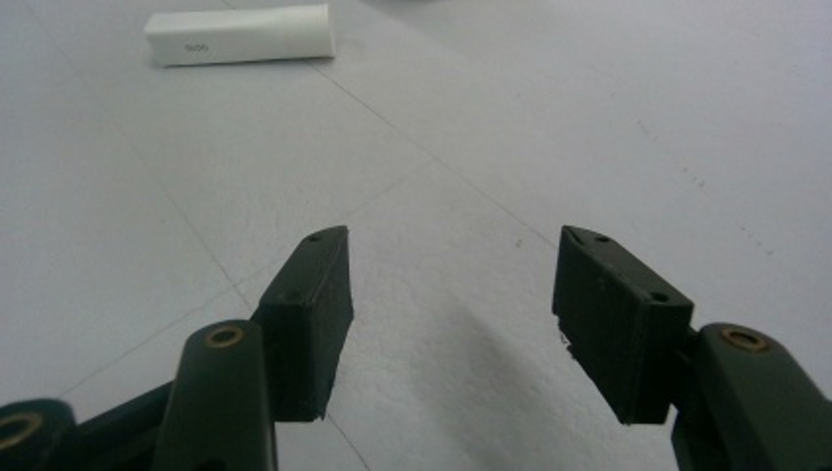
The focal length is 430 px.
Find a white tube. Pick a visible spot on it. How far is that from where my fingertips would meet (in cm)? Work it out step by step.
Where the fingertips would meet: pixel (449, 260), depth: about 11.2 cm
White tube: pixel (273, 34), depth: about 20.7 cm
Forward = object depth - fingertip depth = 20.7 - 11.2 = 9.5 cm
Right of the fingertips: about -7.8 cm
Down from the fingertips: about -10.4 cm
Straight-line distance = sqrt(forward^2 + right^2 + down^2) = sqrt(9.5^2 + (-7.8)^2 + (-10.4)^2) = 16.1 cm
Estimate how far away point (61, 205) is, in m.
0.162
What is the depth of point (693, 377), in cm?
6.5
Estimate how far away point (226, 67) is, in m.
0.217
